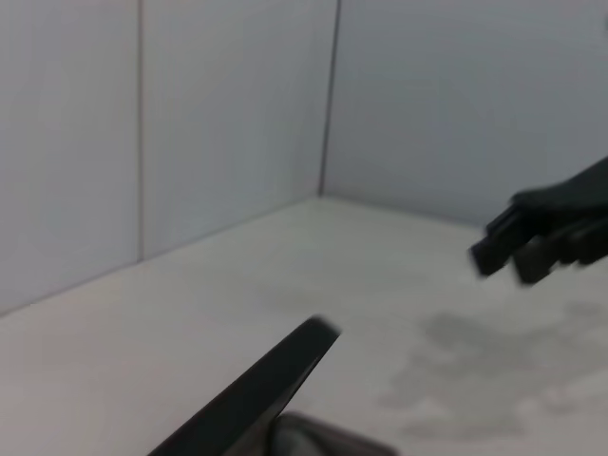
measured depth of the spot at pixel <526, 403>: 36.9 centimeters
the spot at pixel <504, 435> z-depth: 33.5 centimeters
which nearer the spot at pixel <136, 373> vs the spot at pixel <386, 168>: the spot at pixel <136, 373>
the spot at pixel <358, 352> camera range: 40.9 centimeters
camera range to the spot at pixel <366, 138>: 81.6 centimeters
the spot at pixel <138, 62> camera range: 46.6 centimeters
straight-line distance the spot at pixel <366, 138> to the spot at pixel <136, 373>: 54.4 centimeters
